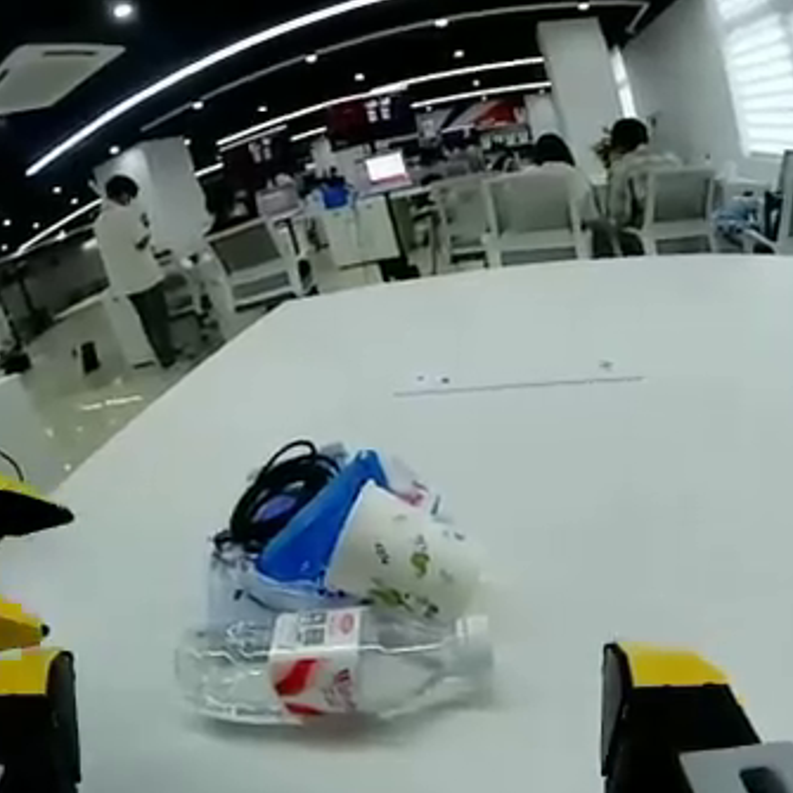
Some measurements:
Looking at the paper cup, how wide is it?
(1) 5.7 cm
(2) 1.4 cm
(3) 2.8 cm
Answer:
1
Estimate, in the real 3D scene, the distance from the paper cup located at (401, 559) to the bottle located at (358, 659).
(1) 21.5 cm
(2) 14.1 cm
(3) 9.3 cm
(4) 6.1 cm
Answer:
4
